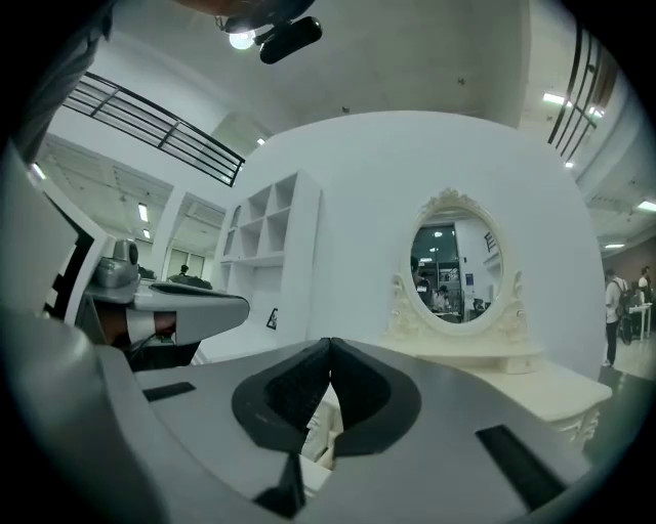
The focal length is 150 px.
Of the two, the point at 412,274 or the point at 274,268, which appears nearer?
the point at 412,274

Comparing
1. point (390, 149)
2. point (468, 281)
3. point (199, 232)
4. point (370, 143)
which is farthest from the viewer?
point (199, 232)

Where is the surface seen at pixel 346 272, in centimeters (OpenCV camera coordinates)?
(9.9, 5.8, 90.5)

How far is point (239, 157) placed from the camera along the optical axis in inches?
99.95

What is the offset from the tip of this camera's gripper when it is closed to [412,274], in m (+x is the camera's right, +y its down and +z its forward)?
(0.418, 0.006, 0.612)

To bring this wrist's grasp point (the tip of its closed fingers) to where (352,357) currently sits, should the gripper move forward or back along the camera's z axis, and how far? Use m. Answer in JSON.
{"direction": "back", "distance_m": 0.024}

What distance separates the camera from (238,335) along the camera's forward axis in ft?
2.736

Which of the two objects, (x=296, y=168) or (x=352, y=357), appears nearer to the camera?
(x=352, y=357)

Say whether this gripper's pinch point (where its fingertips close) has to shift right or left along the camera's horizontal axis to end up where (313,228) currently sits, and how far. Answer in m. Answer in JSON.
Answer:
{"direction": "left", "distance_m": 0.112}

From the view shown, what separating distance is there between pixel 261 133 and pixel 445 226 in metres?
4.705

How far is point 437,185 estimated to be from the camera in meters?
0.727

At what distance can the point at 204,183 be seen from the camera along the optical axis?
2.001 metres

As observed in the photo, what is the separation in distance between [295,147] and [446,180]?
171.6cm

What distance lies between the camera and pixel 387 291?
2.493 feet

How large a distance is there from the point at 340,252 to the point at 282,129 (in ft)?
15.311

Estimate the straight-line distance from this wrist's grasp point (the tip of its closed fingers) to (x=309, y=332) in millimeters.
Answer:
932

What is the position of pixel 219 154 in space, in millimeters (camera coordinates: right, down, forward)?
(-2093, -2074, 2208)

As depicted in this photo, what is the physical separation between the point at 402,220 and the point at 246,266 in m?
1.297

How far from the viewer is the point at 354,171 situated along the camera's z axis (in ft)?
3.462

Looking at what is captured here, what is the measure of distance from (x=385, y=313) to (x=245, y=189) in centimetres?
247.2

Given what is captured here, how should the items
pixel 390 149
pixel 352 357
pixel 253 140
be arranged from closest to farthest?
pixel 352 357 → pixel 390 149 → pixel 253 140

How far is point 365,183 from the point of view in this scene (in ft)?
3.216

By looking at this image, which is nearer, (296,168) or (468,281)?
(468,281)

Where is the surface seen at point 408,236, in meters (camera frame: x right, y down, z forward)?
(0.405, -0.135, 0.746)

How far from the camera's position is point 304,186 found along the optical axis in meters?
1.009

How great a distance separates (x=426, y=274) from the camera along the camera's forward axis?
0.686 metres

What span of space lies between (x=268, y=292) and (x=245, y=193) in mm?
1655
